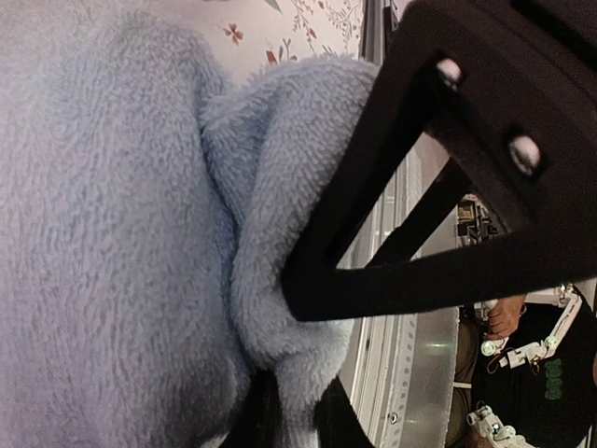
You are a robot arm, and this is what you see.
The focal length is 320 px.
How much distance separates the camera from the point at (312, 196) in centimeters? 7.2 centimeters.
Which lies at a shorter distance from the camera: the point at (308, 422) or the point at (458, 175)? The point at (308, 422).
Which of the point at (316, 83) and the point at (351, 384) is the camera farther from? The point at (351, 384).
Would you say the point at (305, 251) is behind the point at (429, 218), depth-wise, from the camera's view? (Y/N) N.
What distance separates the point at (458, 175) from the point at (351, 384) in centimeters? 13.1 centimeters.
What's the straight distance from the point at (316, 83) over to the point at (429, 218) in centimeters? 7.1 centimeters.
How far does the point at (305, 251) sit from the point at (308, 422) in centimeters? 4.6 centimeters.
